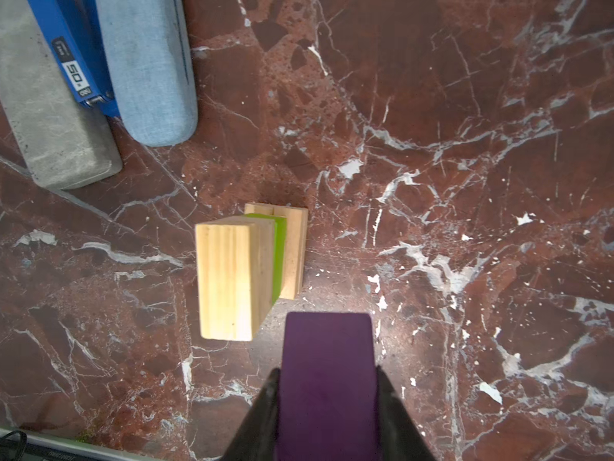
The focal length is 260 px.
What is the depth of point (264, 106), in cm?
23.7
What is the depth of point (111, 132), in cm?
25.2
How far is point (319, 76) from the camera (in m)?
0.228
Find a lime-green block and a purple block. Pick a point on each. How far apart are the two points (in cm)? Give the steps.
Lime-green block: at (283, 231), depth ≈ 20.1 cm
Purple block: at (326, 428), depth ≈ 7.3 cm
Gap in the image plane ≈ 6.1 cm
Depth gap = 20.1 − 7.3 = 12.8 cm
Distance = √(gap in the image plane² + depth gap²) = √(6.1² + 12.8²) = 14.2 cm
